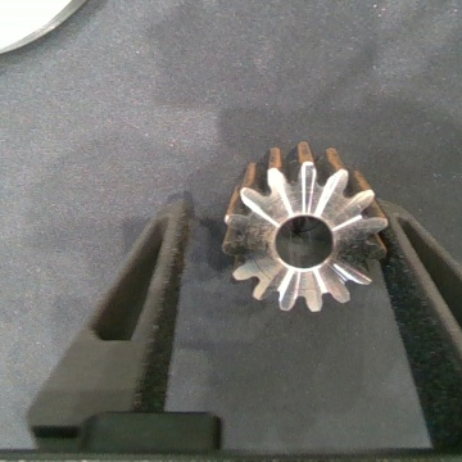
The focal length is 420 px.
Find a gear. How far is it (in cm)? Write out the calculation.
Location: (302, 238)
Edge pixels: (246, 174), (352, 280)
Apparent size = √((352 - 246)² + (280 - 174)²) = 150 px
Real size ≈ 3.9 cm
Depth = focal length · real size / apparent size = 420 · 3.9 / 150 = 10.9 cm
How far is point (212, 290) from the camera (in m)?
0.144
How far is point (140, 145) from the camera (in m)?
0.126
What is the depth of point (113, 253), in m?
0.142
